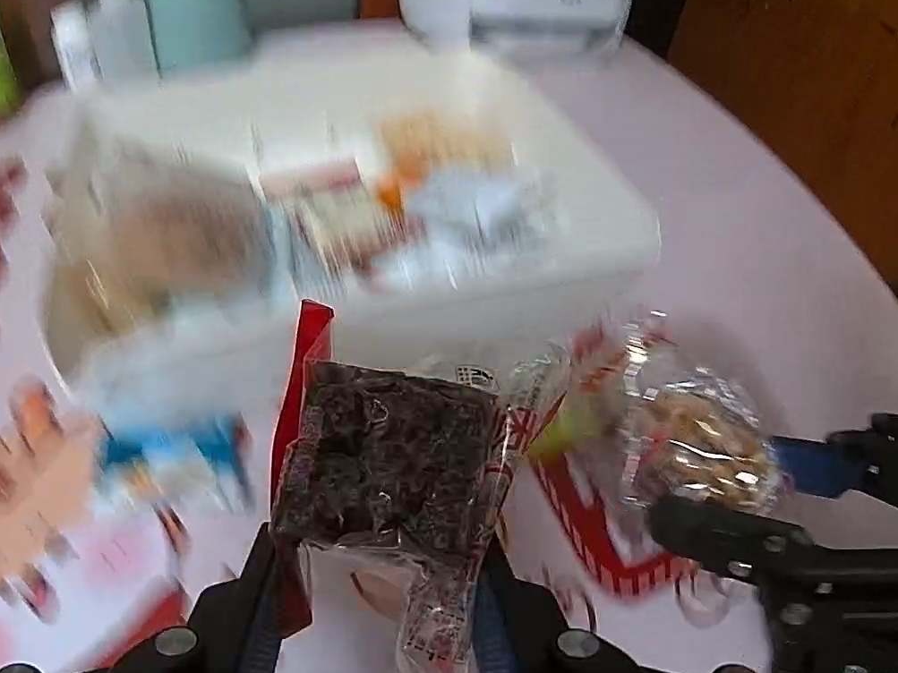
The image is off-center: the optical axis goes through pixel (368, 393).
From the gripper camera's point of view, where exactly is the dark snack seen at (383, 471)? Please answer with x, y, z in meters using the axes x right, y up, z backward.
[0.003, -0.013, -0.103]

